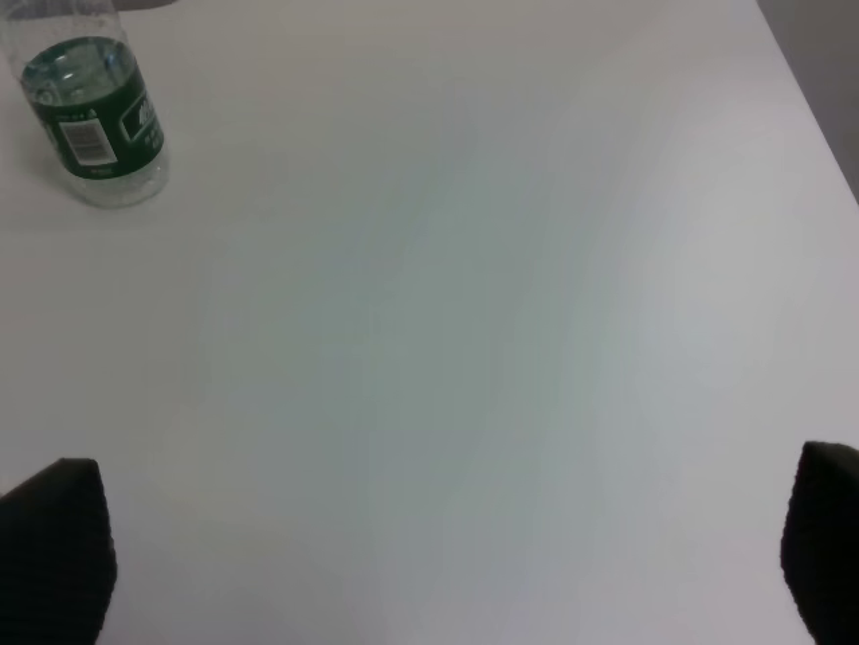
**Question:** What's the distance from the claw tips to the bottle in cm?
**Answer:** ~35 centimeters

